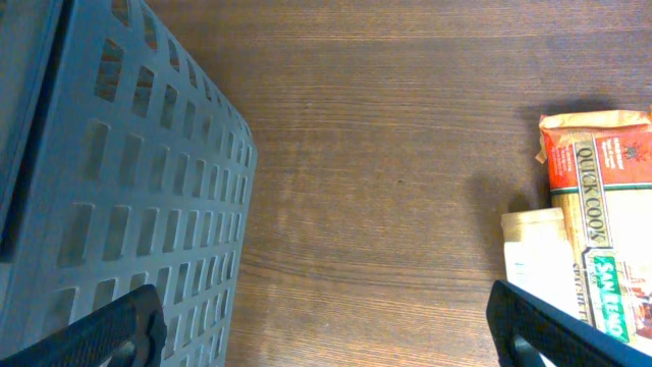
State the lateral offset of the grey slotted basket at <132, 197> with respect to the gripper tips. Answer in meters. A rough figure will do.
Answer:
0.10 meters to the left
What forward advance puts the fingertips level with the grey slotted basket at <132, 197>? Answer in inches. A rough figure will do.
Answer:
3 inches
